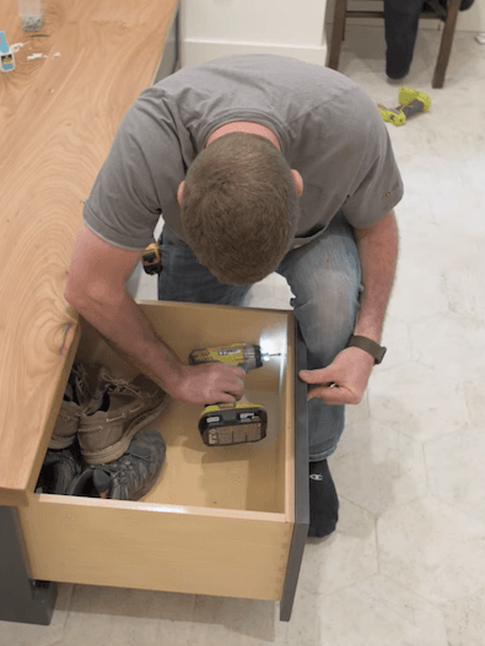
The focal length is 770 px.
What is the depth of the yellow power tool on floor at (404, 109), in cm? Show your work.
Edges: (382, 117), (426, 93)
Real size parallel to the image plane ≈ 17.7 cm
Size in pixels = √((426 - 382)² + (117 - 93)²) = 50 px
Depth = focal length · real size / size in pixels = 770 · 17.7 / 50 = 272.6 cm
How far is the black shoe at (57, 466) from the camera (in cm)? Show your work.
Edges: (60, 449), (60, 494)
Real size parallel to the image plane ≈ 7.8 cm
Size in pixels = 494 - 449 = 45 px
Depth = focal length · real size / size in pixels = 770 · 7.8 / 45 = 133.5 cm
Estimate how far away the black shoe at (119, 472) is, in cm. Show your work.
Edges: (69, 493), (160, 432)
Real size parallel to the image plane ≈ 19.1 cm
Size in pixels = √((160 - 69)² + (493 - 432)²) = 110 px
Depth = focal length · real size / size in pixels = 770 · 19.1 / 110 = 133.7 cm
